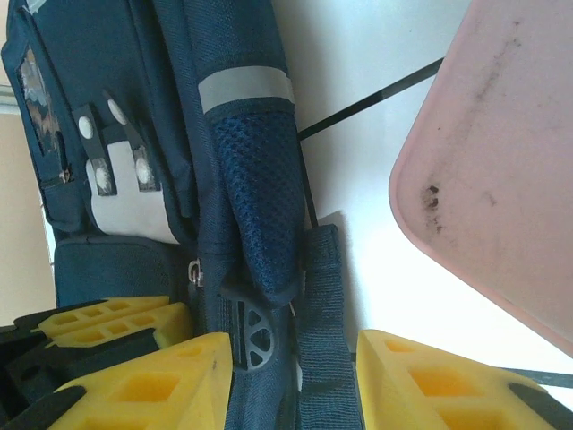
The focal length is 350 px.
The dark webbing strap seen at (324,305) is on the left or the right of the end effector?
right

The dark webbing strap seen at (324,305): how far in front of the fingers, along the direction the hand points in centimetres?
4.9

